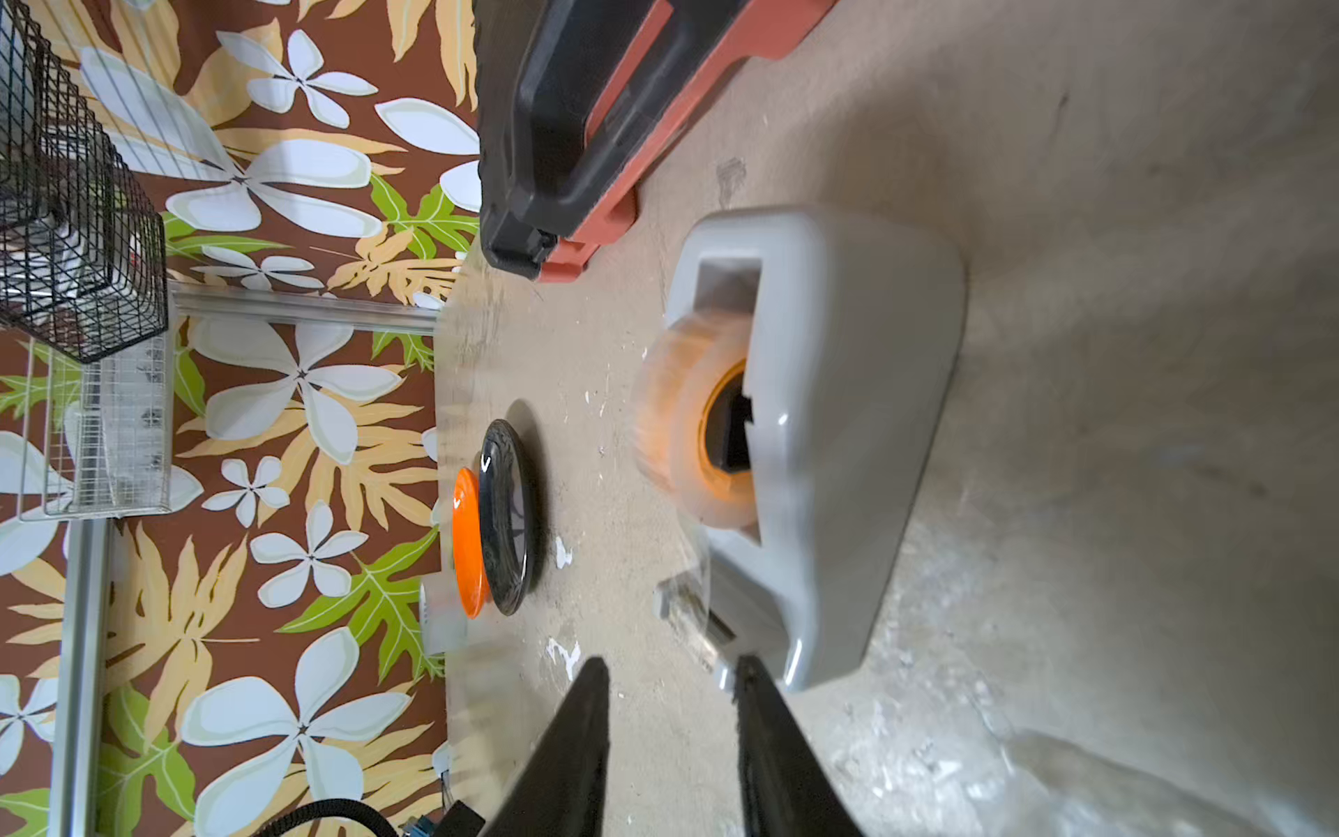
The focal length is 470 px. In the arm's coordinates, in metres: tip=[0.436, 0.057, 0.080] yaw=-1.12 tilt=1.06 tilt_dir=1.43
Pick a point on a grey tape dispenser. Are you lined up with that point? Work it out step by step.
Grey tape dispenser: pixel (855, 434)
Where the gripper would land if it went straight down: (812, 635)
Offset right in the picture ≈ 0.019 m
Offset up in the picture ≈ 0.048 m
Picture right, in the arm's axes = (cos(yaw), sin(yaw)) = (cos(-1.12), sin(-1.12)) = (0.436, -0.900)
Picture up, in the arm's axes = (-sin(yaw), cos(yaw)) = (0.900, 0.436)
Move = offset right * picture right + offset up * picture up = 0.019 * (0.436, -0.900) + 0.048 * (0.900, 0.436) = (0.051, 0.004) m
New position = tip + move = (0.436, 0.057) + (0.051, 0.004) = (0.487, 0.061) m
Length of the move = sqrt(0.051^2 + 0.004^2) = 0.051 m
Lined up (within 0.02 m)? 0.051 >= 0.02, so no
